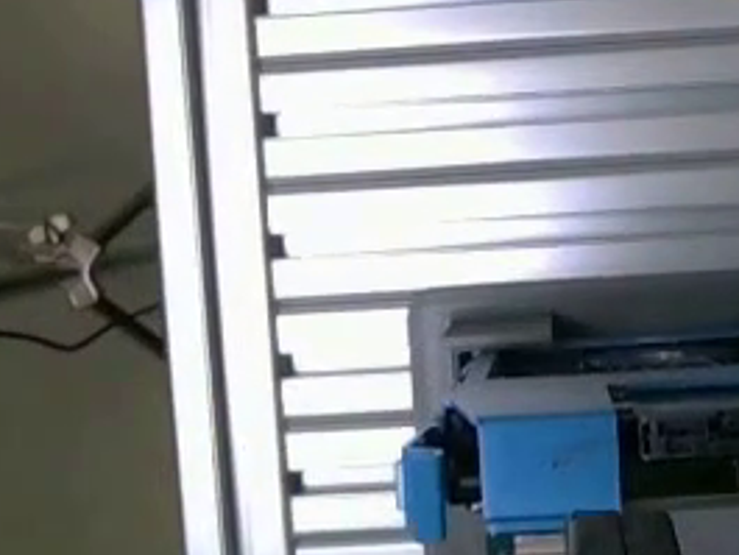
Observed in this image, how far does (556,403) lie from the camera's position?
215mm

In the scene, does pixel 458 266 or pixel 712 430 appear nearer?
pixel 712 430

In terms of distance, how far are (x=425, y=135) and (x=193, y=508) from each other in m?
0.149

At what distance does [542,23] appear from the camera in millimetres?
353

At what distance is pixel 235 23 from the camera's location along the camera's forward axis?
1.218ft

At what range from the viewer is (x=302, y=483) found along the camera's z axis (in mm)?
385

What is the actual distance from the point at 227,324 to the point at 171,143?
0.063 meters

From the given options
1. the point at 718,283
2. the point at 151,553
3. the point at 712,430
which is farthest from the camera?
the point at 151,553

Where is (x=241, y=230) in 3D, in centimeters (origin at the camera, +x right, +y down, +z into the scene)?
(-4.2, -1.6, 37.7)

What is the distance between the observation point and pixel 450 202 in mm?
364

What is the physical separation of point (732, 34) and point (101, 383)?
1.066 meters

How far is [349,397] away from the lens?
0.375m

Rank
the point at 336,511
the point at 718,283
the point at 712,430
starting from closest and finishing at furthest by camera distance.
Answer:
the point at 712,430 < the point at 718,283 < the point at 336,511

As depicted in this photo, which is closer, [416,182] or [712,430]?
[712,430]

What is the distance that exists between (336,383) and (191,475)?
59mm

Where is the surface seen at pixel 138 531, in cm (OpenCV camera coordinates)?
(-25.9, 28.8, 131.1)

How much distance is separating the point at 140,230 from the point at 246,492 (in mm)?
646

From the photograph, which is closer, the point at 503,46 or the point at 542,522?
the point at 542,522

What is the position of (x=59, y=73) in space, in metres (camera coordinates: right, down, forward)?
(-0.346, -0.232, 1.297)

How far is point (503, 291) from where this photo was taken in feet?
1.183

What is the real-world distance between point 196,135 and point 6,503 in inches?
42.18

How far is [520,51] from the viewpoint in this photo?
35.6 centimetres

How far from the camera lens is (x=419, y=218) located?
36.6 centimetres
